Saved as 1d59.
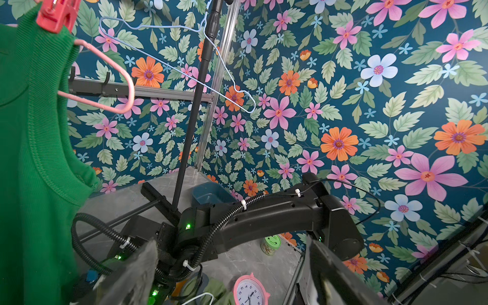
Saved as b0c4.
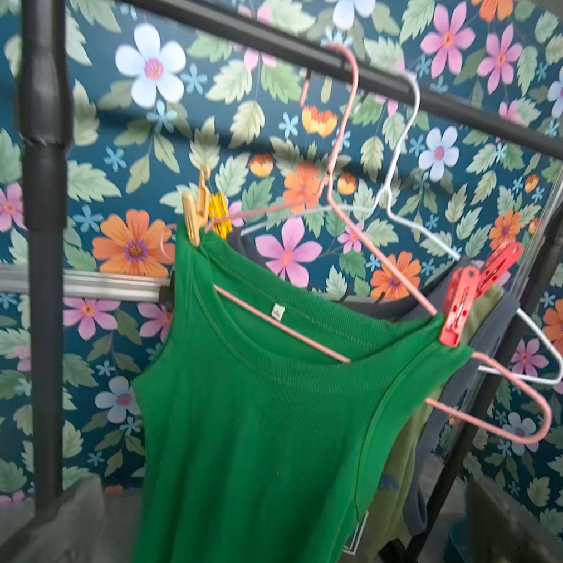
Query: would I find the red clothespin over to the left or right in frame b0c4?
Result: Right.
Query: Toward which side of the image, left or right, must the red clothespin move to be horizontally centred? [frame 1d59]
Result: Right.
